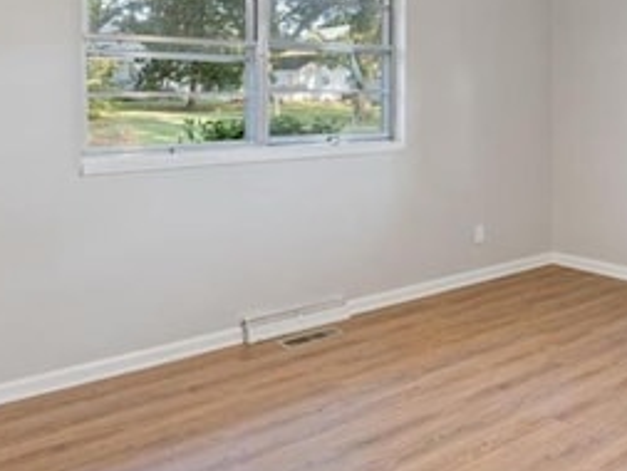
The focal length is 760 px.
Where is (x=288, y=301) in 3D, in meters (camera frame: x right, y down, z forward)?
(-0.10, 0.34, 4.43)

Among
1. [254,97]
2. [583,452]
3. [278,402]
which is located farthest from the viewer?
[254,97]

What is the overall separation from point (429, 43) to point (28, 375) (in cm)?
280

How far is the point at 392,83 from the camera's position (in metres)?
4.72

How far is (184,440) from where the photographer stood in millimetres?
3230

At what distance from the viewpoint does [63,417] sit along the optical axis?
3.53 m

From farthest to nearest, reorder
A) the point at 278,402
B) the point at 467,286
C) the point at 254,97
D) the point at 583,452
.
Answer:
the point at 467,286, the point at 254,97, the point at 278,402, the point at 583,452

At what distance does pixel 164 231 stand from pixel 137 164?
14.0 inches

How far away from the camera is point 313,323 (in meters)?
4.45

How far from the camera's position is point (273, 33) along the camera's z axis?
4.28m

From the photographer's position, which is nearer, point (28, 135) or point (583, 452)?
point (583, 452)

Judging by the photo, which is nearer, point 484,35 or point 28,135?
point 28,135

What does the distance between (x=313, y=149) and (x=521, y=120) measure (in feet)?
5.73

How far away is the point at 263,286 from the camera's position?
14.2 ft

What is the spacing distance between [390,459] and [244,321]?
5.10 ft

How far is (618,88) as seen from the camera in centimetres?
493

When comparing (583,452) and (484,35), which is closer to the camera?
(583,452)

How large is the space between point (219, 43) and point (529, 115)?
93.9 inches

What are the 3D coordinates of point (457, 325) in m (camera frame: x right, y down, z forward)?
(0.82, 0.50, 4.33)

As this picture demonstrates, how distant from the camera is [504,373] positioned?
3599mm

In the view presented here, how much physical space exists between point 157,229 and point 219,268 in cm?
39

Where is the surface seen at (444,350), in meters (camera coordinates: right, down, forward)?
(0.68, 0.58, 3.95)

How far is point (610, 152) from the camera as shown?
5061mm
